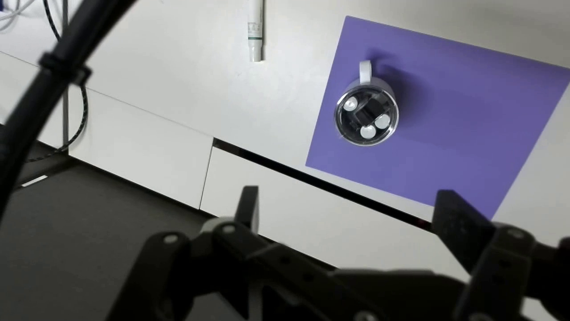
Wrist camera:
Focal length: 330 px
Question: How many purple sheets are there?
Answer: There is one purple sheet.

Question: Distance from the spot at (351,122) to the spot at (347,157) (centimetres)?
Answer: About 13 cm.

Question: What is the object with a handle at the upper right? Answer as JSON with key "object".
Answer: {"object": "mug"}

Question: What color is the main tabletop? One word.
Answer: White

